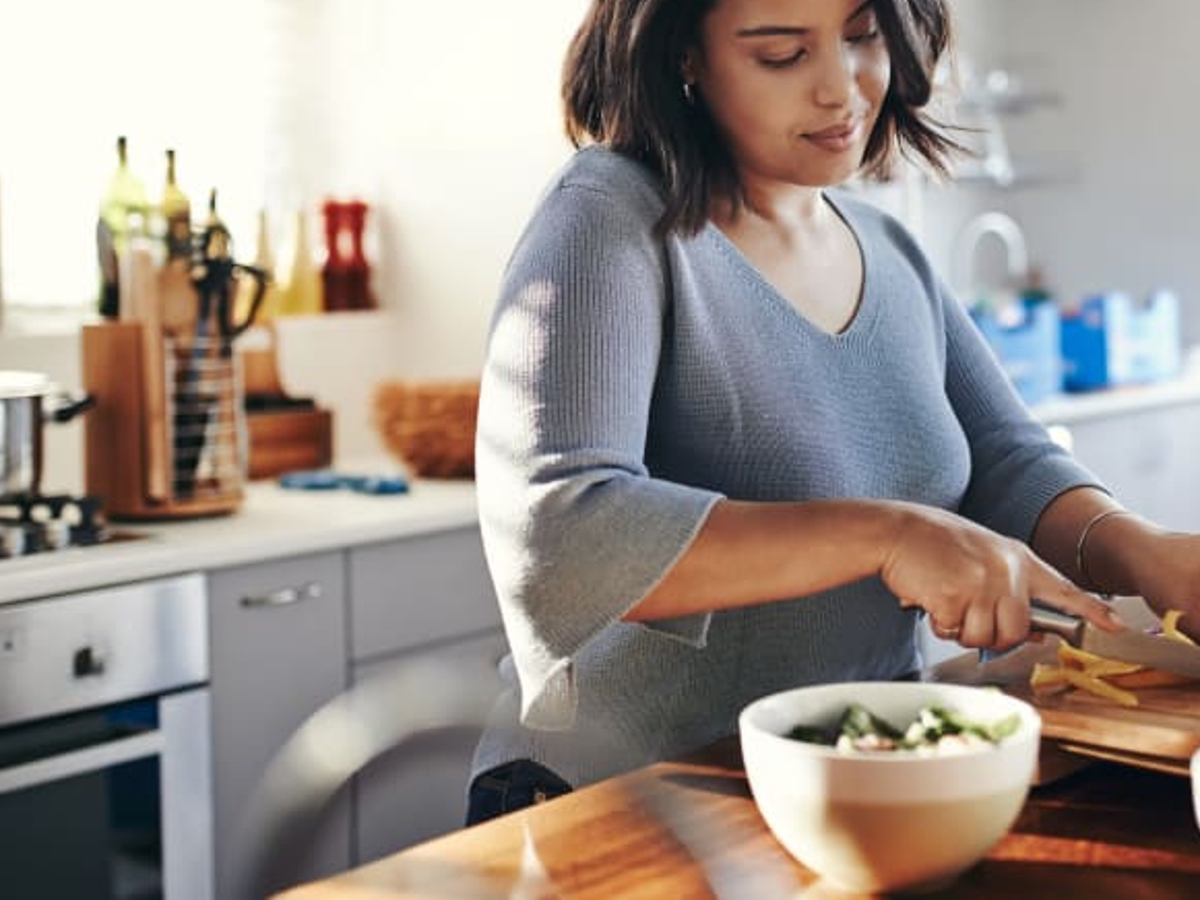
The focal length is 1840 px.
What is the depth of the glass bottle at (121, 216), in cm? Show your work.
Endpoints: (125, 136), (105, 319)
Actual span ≈ 28.3 cm
Apparent span = √((125 − 105)² + (319 − 136)²) = 184 px
Distance = focal length × actual span ÷ apparent span = 1840 × 28.3 ÷ 184 = 283.0 cm
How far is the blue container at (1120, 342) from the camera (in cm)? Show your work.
Endpoints: (1059, 342), (1182, 342)
Actual span ≈ 28.8 cm
Apparent span = 1182 − 1059 = 123 px
Distance = focal length × actual span ÷ apparent span = 1840 × 28.8 ÷ 123 = 430.8 cm
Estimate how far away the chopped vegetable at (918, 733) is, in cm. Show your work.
Endpoints: (790, 730), (1018, 730)
Actual span ≈ 12.3 cm
Apparent span = 1018 − 790 = 228 px
Distance = focal length × actual span ÷ apparent span = 1840 × 12.3 ÷ 228 = 99.3 cm
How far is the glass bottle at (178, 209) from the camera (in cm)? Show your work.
Endpoints: (167, 149), (182, 257)
Actual span ≈ 15.8 cm
Apparent span = √((182 − 167)² + (257 − 149)²) = 109 px
Distance = focal length × actual span ÷ apparent span = 1840 × 15.8 ÷ 109 = 266.7 cm
